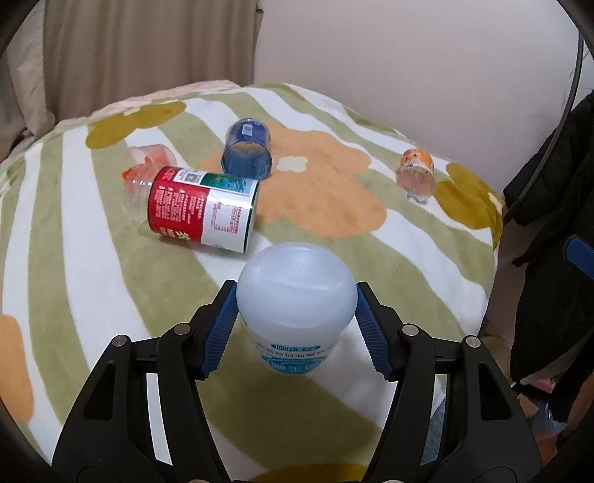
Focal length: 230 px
Pixel (268, 292) has a depth from the camera of 8.6 centimeters.
As for pixel (280, 215) and pixel (165, 366), the farther away is pixel (280, 215).
Pixel (268, 292) and pixel (459, 257) are 25.8 centimeters apart.
In this image, the depth of pixel (268, 409) is roughly 10.7 centimeters.
In camera coordinates, pixel (472, 254) has a depth of 23.6 centimeters.
In the depth comparison of pixel (459, 257) and pixel (163, 121), the closer one is pixel (459, 257).
